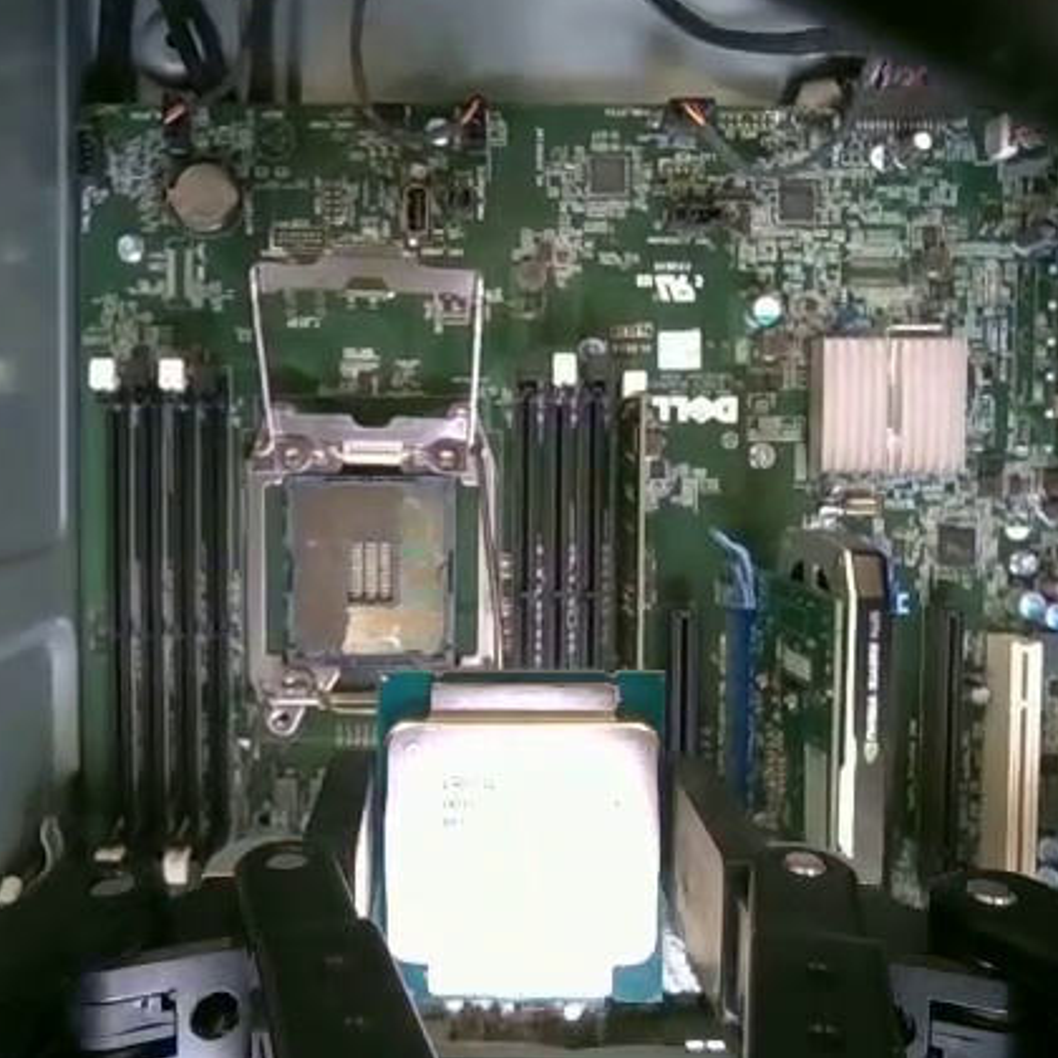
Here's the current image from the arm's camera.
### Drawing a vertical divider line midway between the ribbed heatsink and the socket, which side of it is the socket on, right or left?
left

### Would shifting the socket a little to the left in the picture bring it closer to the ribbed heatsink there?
no

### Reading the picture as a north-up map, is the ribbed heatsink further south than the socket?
no

